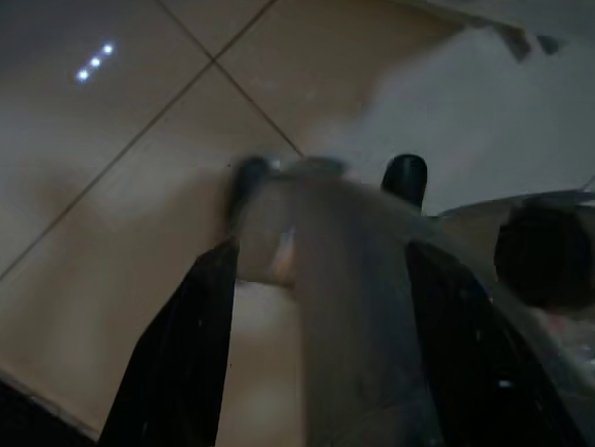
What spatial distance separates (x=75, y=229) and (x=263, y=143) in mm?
280

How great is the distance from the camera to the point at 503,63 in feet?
1.978

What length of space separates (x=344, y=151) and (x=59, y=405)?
54.4 centimetres

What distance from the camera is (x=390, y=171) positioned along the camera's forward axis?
0.620 meters

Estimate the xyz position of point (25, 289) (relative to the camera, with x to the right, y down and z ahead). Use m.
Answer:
(-0.372, 0.090, 0.557)

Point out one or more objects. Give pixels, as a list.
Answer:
- clear bottle (348,309)

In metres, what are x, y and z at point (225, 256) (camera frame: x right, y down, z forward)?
(-0.018, 0.008, 0.103)

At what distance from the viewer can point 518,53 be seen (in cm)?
60.2

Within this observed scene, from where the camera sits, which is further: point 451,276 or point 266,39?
point 266,39

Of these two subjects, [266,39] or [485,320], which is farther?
[266,39]

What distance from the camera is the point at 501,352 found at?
0.248 ft

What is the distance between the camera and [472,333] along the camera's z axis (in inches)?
3.14

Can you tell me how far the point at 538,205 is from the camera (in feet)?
1.066

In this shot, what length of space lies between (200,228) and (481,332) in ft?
1.745

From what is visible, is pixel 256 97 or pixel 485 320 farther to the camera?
pixel 256 97

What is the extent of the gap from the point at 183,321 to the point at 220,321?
12mm

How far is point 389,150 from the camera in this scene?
607mm

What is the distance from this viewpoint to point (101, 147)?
0.533 m
